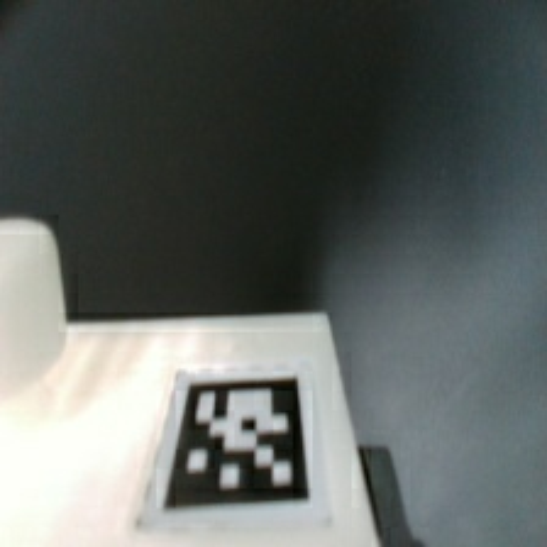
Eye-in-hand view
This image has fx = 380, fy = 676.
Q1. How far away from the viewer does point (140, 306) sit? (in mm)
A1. about 105 mm

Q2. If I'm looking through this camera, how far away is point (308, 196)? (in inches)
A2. about 3.9 in

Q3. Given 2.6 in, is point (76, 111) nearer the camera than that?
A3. no

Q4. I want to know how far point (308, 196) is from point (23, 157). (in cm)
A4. about 7.3 cm

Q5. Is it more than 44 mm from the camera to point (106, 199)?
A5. yes

